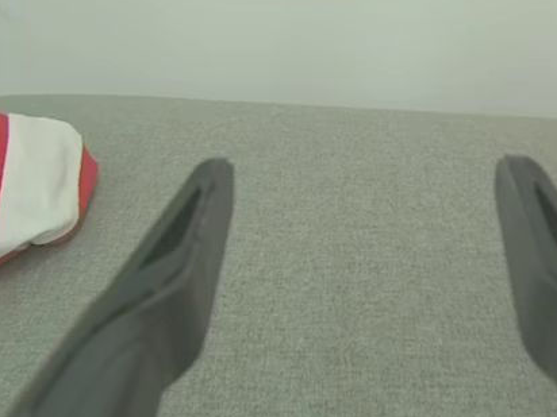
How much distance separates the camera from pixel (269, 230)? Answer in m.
Roughly 0.335 m

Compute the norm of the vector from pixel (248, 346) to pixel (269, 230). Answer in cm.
Roughly 7.8 cm

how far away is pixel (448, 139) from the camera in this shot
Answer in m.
Roughly 0.422 m

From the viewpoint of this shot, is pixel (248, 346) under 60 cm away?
Yes

